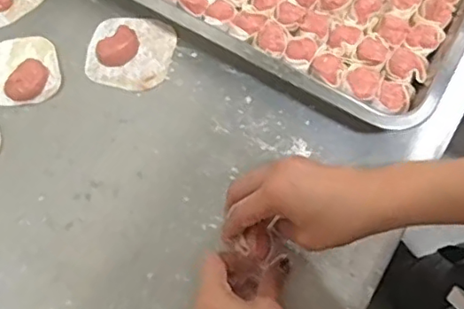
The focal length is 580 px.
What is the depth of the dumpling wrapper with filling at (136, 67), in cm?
56.2
